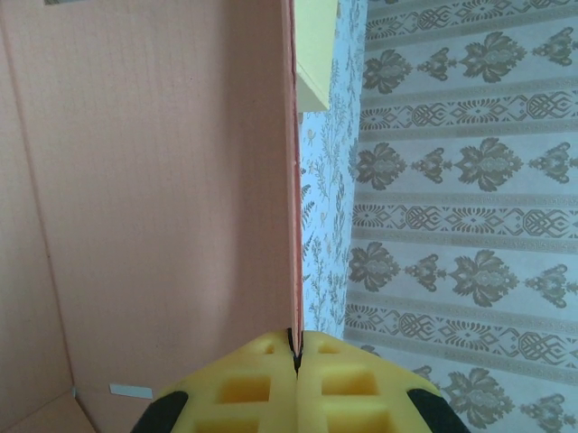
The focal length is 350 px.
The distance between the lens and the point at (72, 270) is 12.5 centimetres.
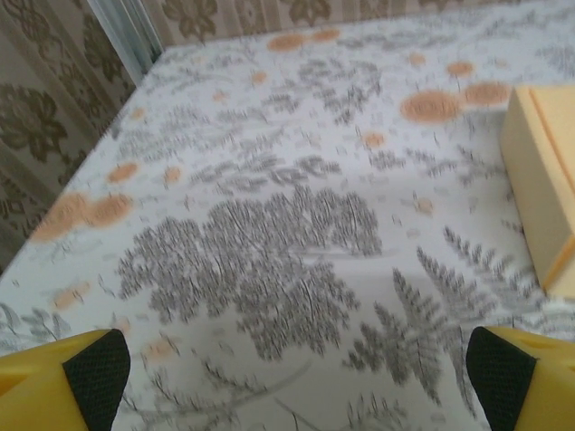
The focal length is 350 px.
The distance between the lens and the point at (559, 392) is 6.3 centimetres.
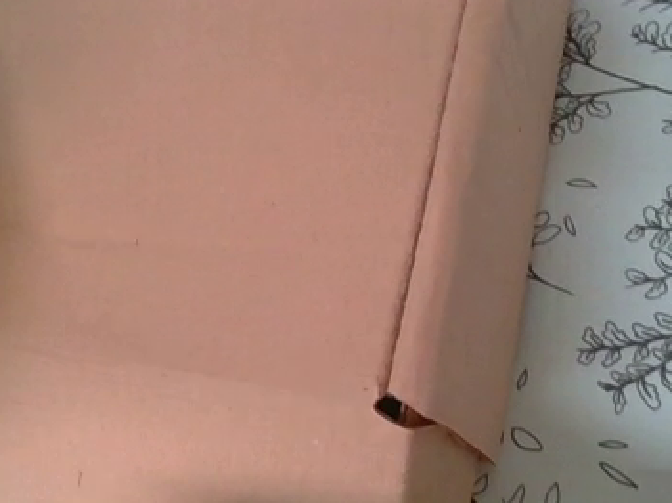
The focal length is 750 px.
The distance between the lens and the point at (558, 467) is 11.3 centimetres.
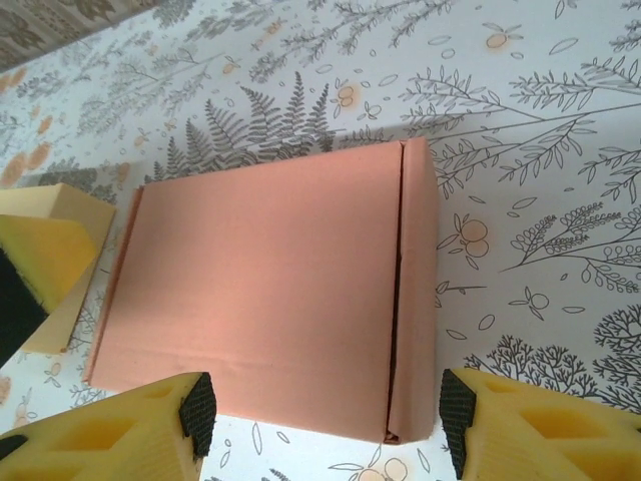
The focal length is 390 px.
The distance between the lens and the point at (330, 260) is 14.0 centimetres.
